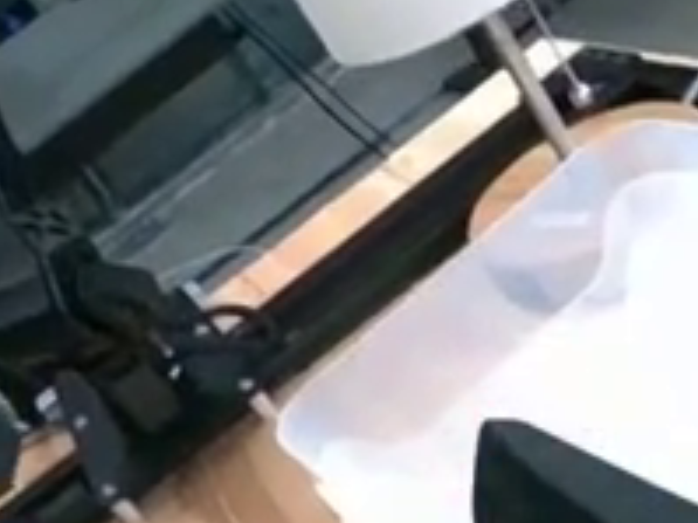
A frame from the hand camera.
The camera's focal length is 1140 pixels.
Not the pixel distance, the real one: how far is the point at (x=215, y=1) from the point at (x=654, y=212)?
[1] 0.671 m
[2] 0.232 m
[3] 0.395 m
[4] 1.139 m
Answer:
1
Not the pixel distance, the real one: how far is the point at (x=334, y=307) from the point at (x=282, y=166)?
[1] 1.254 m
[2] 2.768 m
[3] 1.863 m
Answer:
2
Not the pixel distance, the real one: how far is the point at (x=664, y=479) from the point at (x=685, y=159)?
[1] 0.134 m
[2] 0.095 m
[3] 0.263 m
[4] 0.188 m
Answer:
1
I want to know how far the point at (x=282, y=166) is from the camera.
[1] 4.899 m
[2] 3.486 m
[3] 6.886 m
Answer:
2
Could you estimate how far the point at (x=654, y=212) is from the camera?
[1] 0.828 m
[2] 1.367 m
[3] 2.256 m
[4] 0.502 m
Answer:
4
